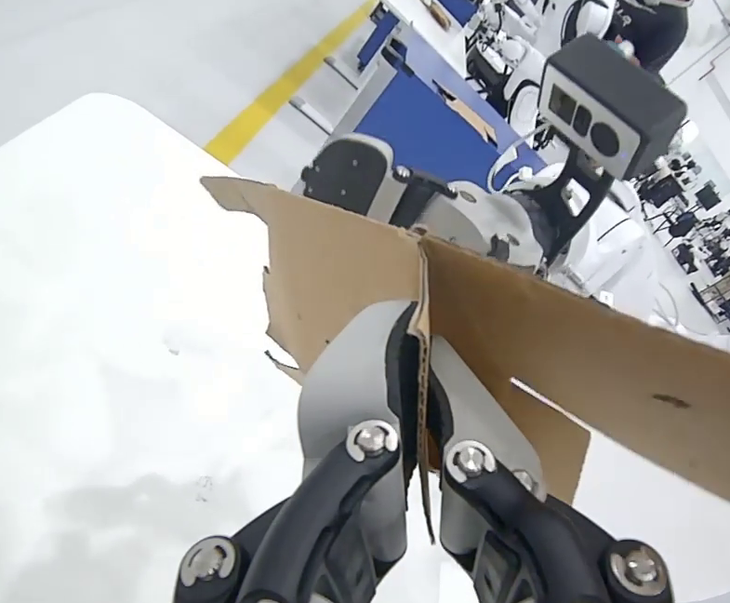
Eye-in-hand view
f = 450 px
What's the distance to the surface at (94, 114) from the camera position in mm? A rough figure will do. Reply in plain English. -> Somewhere near 557 millimetres.
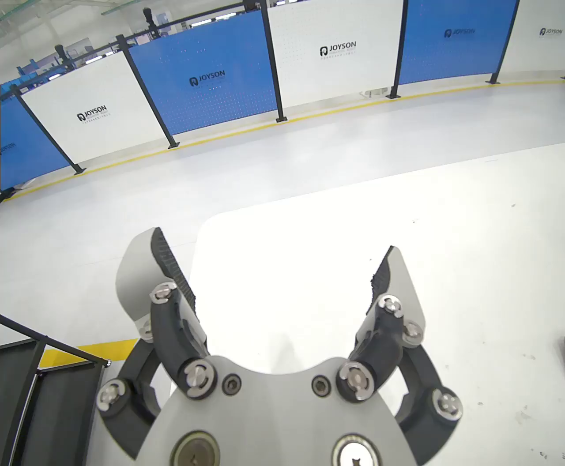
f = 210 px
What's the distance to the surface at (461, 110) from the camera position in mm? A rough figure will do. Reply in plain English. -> Somewhere near 1990 millimetres.
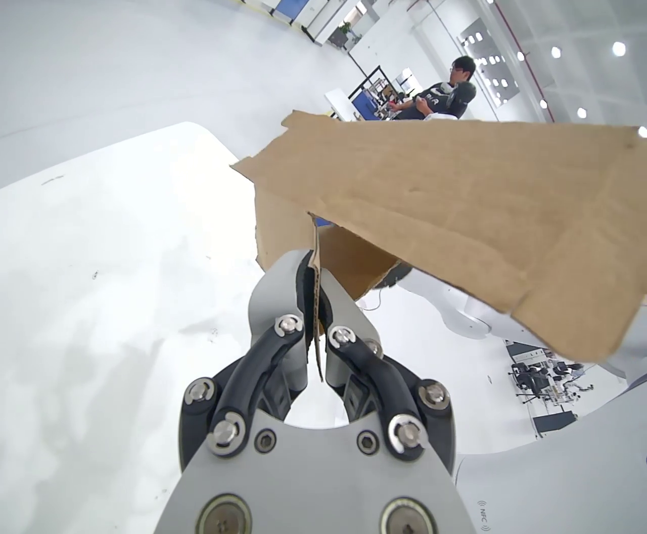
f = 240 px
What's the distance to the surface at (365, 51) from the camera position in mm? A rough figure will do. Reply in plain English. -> Somewhere near 5775 millimetres.
